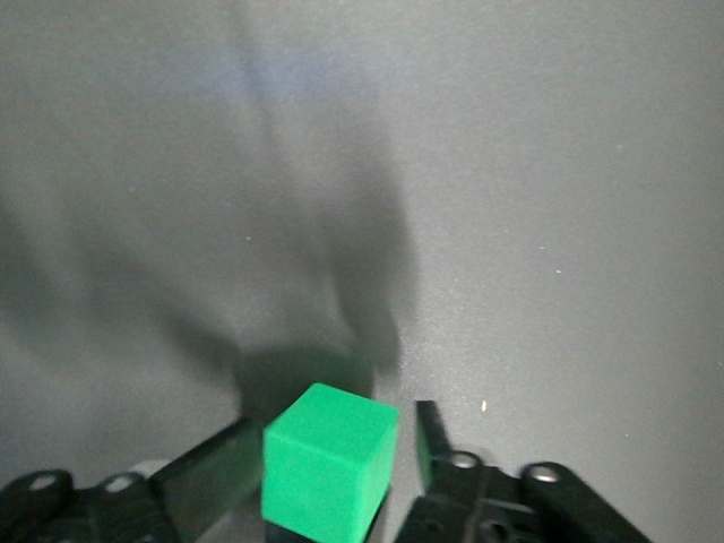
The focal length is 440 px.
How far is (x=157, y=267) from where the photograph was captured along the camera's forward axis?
0.484ft

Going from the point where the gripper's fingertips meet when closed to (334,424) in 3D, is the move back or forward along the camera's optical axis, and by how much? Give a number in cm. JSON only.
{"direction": "back", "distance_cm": 2.4}

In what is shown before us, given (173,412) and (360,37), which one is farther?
(173,412)

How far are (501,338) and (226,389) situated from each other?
108 millimetres

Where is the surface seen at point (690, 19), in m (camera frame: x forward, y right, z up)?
(0.141, 0.105, 0.083)

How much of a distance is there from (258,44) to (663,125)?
139 millimetres

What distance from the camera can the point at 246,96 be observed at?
13.4 centimetres

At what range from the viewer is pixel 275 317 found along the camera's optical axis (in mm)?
159

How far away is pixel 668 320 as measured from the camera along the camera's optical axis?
0.179 m

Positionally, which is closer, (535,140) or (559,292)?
(535,140)

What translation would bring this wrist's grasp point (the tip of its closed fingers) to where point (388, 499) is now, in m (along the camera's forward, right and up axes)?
(0.027, 0.020, -0.036)

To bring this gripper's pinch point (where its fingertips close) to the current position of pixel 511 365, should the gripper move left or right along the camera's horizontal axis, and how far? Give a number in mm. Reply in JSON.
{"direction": "right", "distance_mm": 70}

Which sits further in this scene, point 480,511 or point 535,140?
point 535,140

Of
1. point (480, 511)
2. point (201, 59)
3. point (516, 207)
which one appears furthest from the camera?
point (516, 207)

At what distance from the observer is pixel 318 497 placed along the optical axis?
0.129 meters

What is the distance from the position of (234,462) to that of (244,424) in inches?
0.57

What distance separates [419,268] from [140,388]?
0.367 ft

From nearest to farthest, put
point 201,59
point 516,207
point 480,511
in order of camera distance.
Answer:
point 480,511 < point 201,59 < point 516,207

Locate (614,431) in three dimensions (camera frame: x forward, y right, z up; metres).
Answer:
(0.195, 0.112, -0.070)

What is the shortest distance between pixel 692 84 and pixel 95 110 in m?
0.194

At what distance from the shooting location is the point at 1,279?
0.143 meters

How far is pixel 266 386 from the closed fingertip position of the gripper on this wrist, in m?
0.034

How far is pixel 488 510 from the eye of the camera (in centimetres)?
10.4

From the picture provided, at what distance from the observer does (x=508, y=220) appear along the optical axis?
6.17 inches

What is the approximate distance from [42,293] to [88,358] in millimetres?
27

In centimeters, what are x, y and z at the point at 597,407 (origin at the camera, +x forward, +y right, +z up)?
(18.9, 10.1, -5.7)

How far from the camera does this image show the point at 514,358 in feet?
0.577
